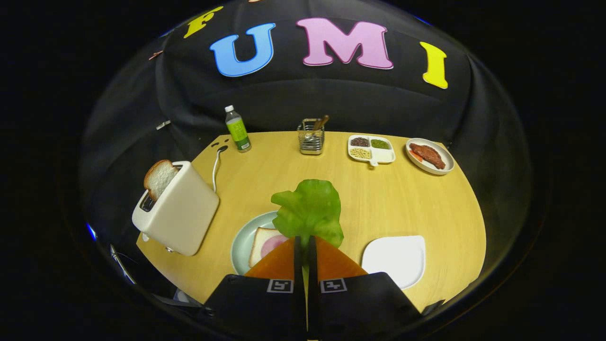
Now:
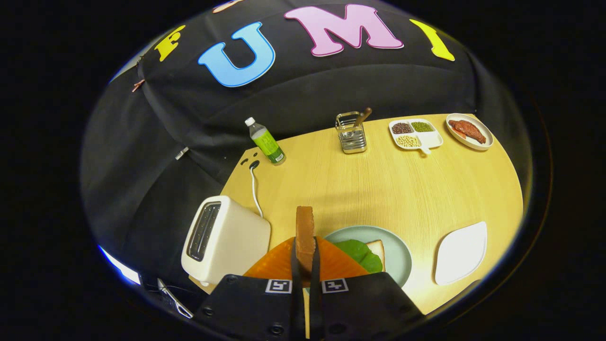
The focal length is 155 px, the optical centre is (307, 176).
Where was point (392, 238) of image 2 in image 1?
hidden
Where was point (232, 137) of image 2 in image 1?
[212, 120]
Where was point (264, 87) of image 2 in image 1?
[253, 82]
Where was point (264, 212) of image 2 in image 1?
[218, 189]
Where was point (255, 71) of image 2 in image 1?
[251, 66]
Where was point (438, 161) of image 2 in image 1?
[384, 175]
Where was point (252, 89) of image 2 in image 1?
[242, 82]
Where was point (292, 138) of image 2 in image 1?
[263, 132]
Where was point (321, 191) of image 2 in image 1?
[269, 180]
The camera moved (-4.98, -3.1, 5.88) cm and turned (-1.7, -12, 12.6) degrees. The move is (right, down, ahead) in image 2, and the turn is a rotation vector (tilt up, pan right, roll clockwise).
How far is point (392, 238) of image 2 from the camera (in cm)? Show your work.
Match in image 1: hidden, so can't triangulate
Depth by eye ≈ 23.6 cm
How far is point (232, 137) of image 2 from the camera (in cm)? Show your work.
Match in image 1: (212, 120)
Lens distortion: too large to triangulate
Depth by eye ≈ 75.0 cm
